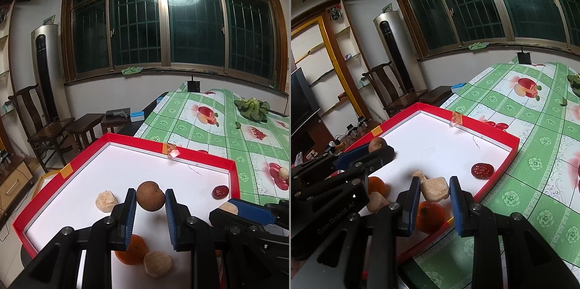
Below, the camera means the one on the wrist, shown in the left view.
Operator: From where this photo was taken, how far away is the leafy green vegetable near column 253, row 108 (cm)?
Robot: 45.0 centimetres
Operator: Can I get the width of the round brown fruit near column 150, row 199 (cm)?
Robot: 2.2 centimetres
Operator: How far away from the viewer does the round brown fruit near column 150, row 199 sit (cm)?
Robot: 10.8 centimetres
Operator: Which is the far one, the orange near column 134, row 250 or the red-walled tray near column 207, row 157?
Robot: The red-walled tray
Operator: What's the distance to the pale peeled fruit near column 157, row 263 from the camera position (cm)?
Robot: 10.0 centimetres
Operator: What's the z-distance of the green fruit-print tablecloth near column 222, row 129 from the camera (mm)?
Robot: 385 millimetres
